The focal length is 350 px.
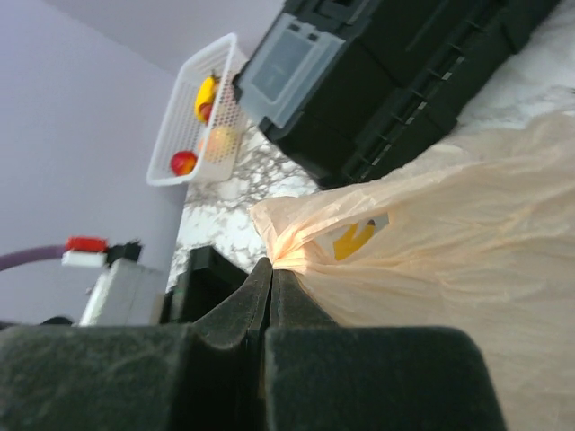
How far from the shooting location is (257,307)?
0.091 metres

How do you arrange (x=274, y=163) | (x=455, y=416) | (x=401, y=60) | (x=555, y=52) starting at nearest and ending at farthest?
1. (x=455, y=416)
2. (x=401, y=60)
3. (x=555, y=52)
4. (x=274, y=163)

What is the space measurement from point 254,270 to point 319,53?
0.289 meters

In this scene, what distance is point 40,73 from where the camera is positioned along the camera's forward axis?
782 millimetres

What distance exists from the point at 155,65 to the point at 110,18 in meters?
0.163

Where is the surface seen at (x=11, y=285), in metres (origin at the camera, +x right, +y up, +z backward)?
(-0.566, -0.139, -0.708)

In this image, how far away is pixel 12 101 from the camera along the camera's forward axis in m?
0.740

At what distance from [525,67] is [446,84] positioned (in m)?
0.125

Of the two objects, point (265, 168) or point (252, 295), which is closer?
point (252, 295)

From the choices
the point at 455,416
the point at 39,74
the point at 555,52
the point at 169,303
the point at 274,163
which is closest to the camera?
the point at 455,416

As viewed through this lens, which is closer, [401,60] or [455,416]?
[455,416]

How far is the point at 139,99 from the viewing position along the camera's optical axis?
36.76 inches

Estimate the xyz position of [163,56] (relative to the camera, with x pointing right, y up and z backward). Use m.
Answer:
(-0.337, 0.432, -0.936)

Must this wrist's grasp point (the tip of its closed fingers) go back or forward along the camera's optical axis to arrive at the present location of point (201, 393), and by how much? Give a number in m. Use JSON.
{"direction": "back", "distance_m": 0.107}

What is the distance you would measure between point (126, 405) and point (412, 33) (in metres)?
0.378

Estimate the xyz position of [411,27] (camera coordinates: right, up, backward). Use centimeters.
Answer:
(11.4, 17.8, -32.6)

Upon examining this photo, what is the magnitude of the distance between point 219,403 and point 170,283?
882 mm

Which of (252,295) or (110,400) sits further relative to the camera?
(252,295)

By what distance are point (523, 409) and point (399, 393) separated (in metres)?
0.312

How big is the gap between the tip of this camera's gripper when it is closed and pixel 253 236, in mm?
536

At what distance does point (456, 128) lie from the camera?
445mm

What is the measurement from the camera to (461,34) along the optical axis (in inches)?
13.47

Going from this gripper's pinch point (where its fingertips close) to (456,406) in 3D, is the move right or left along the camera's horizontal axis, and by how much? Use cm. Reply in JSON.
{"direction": "right", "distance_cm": 2.0}

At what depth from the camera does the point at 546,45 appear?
39.8 centimetres

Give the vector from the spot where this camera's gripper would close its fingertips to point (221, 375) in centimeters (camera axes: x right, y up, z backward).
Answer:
(-0.4, -0.3, 10.0)

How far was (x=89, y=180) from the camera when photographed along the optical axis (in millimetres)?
828

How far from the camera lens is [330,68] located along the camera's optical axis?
333mm
